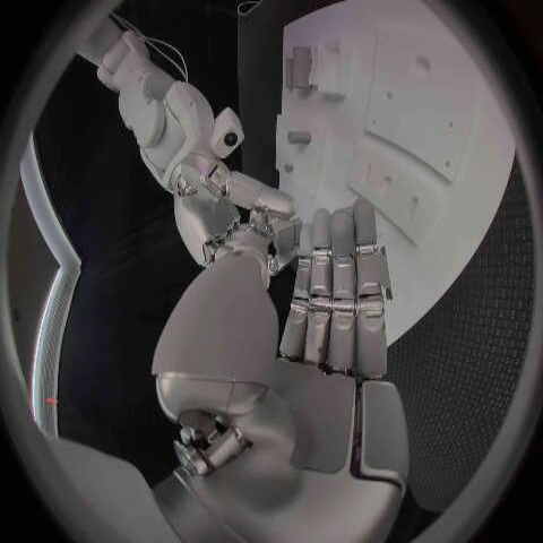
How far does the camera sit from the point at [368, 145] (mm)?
147 millimeters.
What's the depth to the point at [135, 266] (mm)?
892 millimeters.
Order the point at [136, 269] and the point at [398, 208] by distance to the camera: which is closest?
The point at [398, 208].
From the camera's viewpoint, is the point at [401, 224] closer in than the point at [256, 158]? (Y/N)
Y.
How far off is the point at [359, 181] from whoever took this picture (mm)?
173 millimeters.
